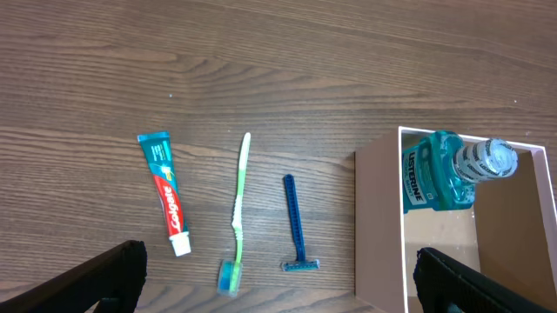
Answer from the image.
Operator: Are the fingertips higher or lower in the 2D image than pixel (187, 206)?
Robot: lower
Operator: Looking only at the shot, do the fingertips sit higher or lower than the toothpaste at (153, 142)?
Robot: lower
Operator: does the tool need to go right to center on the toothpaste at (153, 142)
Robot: no
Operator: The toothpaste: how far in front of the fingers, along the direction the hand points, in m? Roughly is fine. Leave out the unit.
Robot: 0.23
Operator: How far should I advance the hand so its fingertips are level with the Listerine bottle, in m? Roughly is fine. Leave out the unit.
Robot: 0.15
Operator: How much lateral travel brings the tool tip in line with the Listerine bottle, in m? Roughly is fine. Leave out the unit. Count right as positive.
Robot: +0.15
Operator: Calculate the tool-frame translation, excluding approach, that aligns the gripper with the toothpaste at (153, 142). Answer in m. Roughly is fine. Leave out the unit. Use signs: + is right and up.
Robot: -0.15, -0.06
